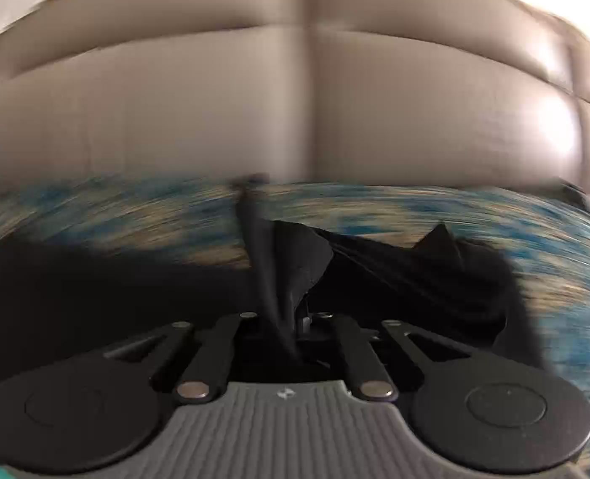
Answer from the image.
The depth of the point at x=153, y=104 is 15.1 in.
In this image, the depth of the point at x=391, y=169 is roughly 17.9 in.
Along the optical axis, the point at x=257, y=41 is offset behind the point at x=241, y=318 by 12.1 in.
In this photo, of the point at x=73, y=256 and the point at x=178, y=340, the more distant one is the point at x=73, y=256.
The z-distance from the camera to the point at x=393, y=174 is 18.0 in.
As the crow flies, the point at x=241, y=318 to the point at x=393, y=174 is 16.4 in.
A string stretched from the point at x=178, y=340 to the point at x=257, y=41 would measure 18.2 in.
